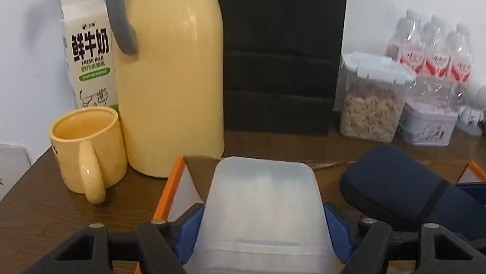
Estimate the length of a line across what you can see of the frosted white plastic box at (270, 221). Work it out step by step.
True span ≈ 5.7 cm
Opposite edges: (200, 224), (325, 220)
Span in the image = √((325 − 200)² + (224 − 220)²) = 125 px
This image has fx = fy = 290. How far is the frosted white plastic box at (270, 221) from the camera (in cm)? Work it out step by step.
Distance from the camera = focal length × true span / span in the image = 290 × 5.7 / 125 = 13.2 cm
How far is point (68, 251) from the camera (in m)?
0.071
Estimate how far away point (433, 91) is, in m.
0.495
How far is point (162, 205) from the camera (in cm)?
19.8
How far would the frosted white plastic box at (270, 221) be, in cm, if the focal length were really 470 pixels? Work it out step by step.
Distance from the camera = focal length × true span / span in the image = 470 × 5.7 / 125 = 21.4 cm
